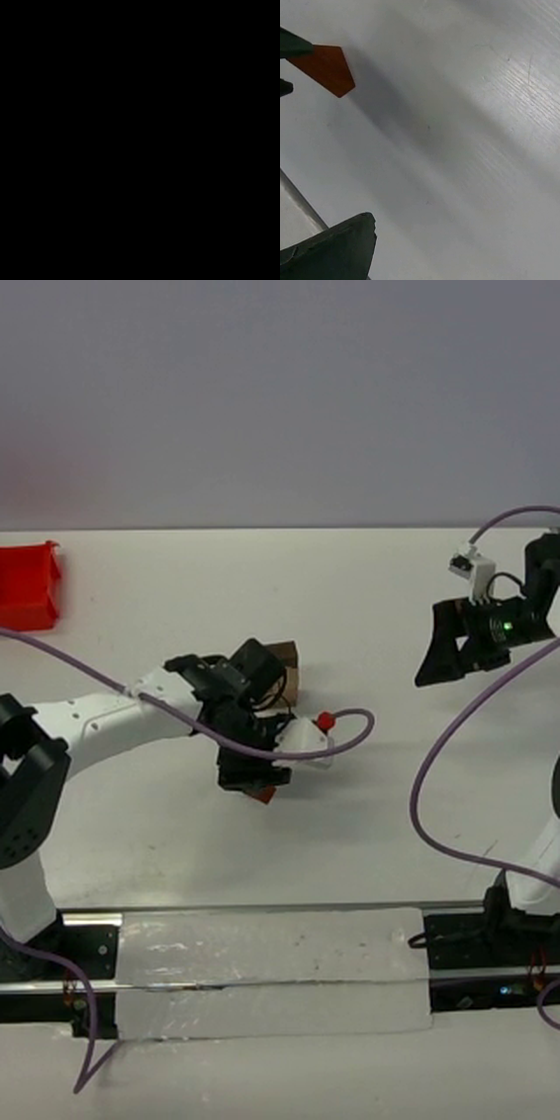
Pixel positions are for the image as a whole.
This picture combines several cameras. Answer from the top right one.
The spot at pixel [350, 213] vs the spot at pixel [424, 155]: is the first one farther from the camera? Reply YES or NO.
YES
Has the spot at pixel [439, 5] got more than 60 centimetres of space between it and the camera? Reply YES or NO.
NO
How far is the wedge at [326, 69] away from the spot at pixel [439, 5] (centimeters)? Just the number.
13.2
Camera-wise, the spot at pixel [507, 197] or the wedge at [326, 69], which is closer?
spot at pixel [507, 197]
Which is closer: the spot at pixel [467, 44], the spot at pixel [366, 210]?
spot at pixel [467, 44]
